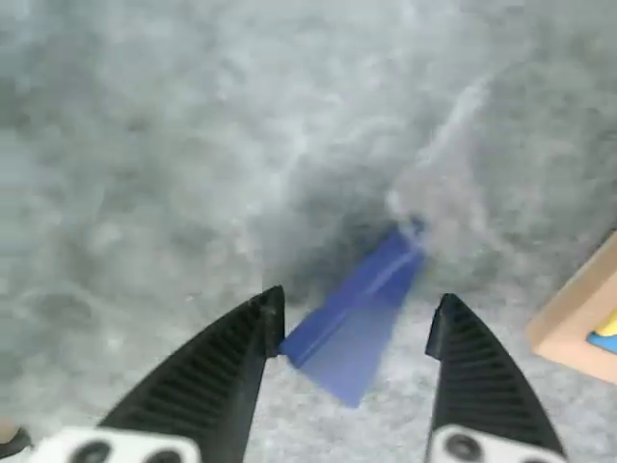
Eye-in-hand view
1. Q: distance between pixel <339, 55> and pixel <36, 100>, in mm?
~67 millimetres
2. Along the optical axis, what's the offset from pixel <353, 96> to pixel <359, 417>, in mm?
Pixel <359, 417> is farther by 51 millimetres.
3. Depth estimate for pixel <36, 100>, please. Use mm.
Somewhere near 96 millimetres.
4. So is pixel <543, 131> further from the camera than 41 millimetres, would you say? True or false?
true
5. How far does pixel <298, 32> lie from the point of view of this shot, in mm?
Looks like 89 millimetres.
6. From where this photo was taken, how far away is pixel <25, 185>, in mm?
Roughly 105 millimetres.
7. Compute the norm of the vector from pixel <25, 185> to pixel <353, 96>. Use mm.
About 81 millimetres apart.
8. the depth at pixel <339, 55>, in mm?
Close to 92 millimetres.
